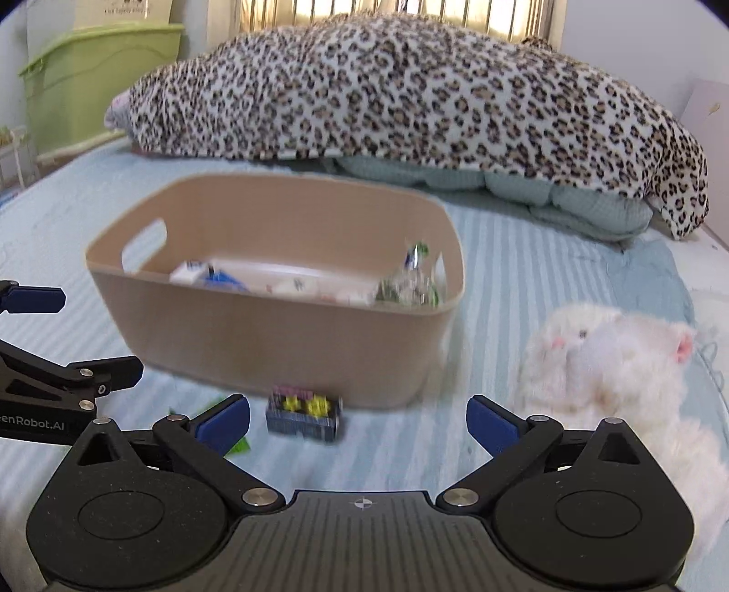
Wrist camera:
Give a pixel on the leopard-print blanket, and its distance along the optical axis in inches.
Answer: (410, 100), 19.6 inches
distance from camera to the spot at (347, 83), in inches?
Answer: Roughly 20.0 inches from the viewpoint.
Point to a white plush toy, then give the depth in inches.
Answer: (606, 364), 6.4 inches
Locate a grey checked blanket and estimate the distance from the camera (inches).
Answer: I'd need a view that shows the grey checked blanket, and this one doesn't.
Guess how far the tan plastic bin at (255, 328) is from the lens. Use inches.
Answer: Depth: 7.8 inches.
